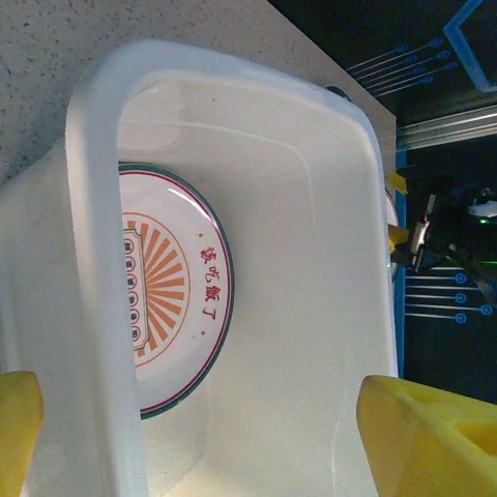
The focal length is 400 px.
Q1. Judging by the camera view, is the white translucent rectangular plastic bin at (281, 154) within 40 centimetres of the gripper's fingertips, straight-line? Answer yes or no.
A1. Yes.

Q2. Relative to the gripper, is the round orange-rayed white plate at (179, 271) on the right or the left in this photo?
A2. left

Q3. In the direction the gripper is pointing, would moving 33 centimetres take the fingertips beyond the round orange-rayed white plate at (179, 271)? Answer yes or no.
A3. Yes.

Q4. Taking the round orange-rayed white plate at (179, 271) as the starting point, is the white translucent rectangular plastic bin at (281, 154) up or down in the frame?
A4. up

